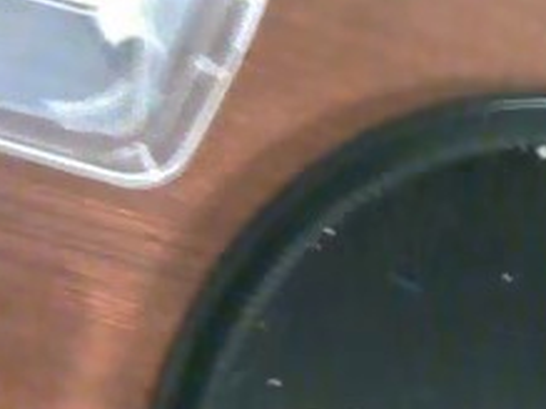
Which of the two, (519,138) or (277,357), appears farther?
(519,138)

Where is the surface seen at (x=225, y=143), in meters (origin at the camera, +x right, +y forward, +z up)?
(-0.019, 0.344, 0.025)

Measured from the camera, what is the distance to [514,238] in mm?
332

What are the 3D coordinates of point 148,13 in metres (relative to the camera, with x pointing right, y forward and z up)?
(-0.045, 0.311, 0.071)

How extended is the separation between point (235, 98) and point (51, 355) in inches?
5.13

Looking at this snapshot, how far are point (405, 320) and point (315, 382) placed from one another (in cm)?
4.3

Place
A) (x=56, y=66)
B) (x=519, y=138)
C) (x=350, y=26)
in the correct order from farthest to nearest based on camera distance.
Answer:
(x=350, y=26) → (x=519, y=138) → (x=56, y=66)

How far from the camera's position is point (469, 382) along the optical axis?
30.1cm

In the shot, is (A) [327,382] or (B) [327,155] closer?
(A) [327,382]

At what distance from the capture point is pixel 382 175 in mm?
340

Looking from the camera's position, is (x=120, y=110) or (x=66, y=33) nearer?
(x=66, y=33)

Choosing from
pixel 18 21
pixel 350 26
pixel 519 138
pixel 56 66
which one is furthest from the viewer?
pixel 350 26

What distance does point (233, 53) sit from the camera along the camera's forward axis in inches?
14.27

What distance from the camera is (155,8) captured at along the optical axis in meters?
0.321

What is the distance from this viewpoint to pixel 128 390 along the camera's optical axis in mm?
293

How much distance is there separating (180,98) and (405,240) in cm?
11.0

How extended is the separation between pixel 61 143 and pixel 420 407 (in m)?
0.173

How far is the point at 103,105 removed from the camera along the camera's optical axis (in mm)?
328

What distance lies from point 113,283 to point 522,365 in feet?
0.523

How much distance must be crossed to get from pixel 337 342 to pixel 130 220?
0.093 metres

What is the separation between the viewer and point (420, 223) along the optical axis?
0.330m

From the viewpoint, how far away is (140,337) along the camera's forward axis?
0.302 metres

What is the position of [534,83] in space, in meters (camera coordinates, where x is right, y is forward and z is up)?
(0.125, 0.376, 0.058)
